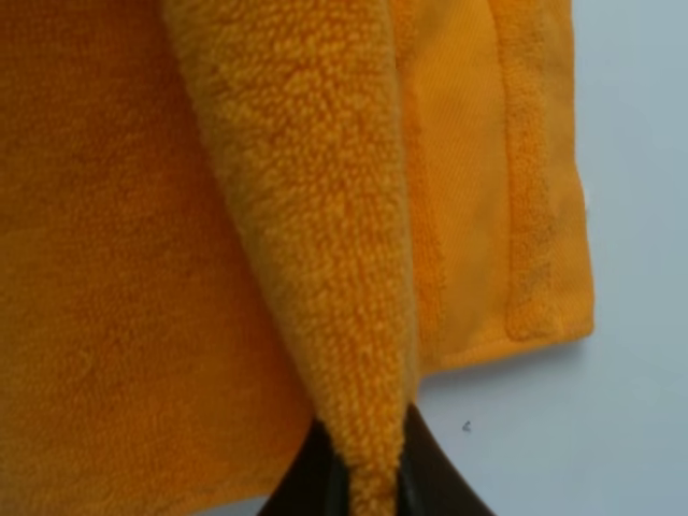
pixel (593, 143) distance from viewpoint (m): 0.233
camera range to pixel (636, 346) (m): 0.252
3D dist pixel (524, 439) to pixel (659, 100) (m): 0.132
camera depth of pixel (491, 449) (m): 0.236
